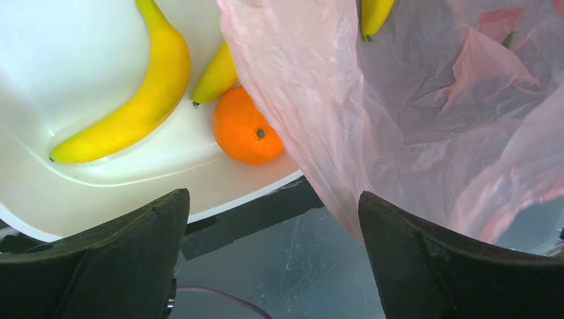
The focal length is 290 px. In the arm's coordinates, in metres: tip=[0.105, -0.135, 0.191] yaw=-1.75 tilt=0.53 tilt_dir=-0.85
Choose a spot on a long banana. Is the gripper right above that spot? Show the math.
Long banana: at (157, 92)
Where the gripper would land: (225, 123)
Error right in the picture ~ -0.052 m
Error up in the picture ~ 0.026 m
Picture right, in the arm's axes = (cos(yaw), sin(yaw)) = (cos(-1.75), sin(-1.75)) = (-0.178, -0.984)
Picture up, in the arm's axes = (-sin(yaw), cos(yaw)) = (0.984, -0.178)
Move = error right * picture right + error up * picture up = -0.052 * (-0.178, -0.984) + 0.026 * (0.984, -0.178) = (0.035, 0.047) m
Target = tip + move = (0.105, -0.135) + (0.035, 0.047) = (0.140, -0.088) m
Length of the move = sqrt(0.035**2 + 0.047**2) = 0.059 m
Lined up (within 0.02 m)? 0.059 >= 0.02, so no
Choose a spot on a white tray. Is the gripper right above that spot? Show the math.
White tray: at (60, 60)
Where the gripper would land: (225, 123)
Error right in the picture ~ -0.124 m
Error up in the picture ~ 0.052 m
Picture right, in the arm's axes = (cos(yaw), sin(yaw)) = (cos(-1.75), sin(-1.75)) = (-0.178, -0.984)
Picture up, in the arm's axes = (-sin(yaw), cos(yaw)) = (0.984, -0.178)
Move = error right * picture right + error up * picture up = -0.124 * (-0.178, -0.984) + 0.052 * (0.984, -0.178) = (0.073, 0.113) m
Target = tip + move = (0.105, -0.135) + (0.073, 0.113) = (0.178, -0.022) m
Length of the move = sqrt(0.073**2 + 0.113**2) = 0.135 m
Lined up (within 0.02 m)? 0.135 >= 0.02, so no
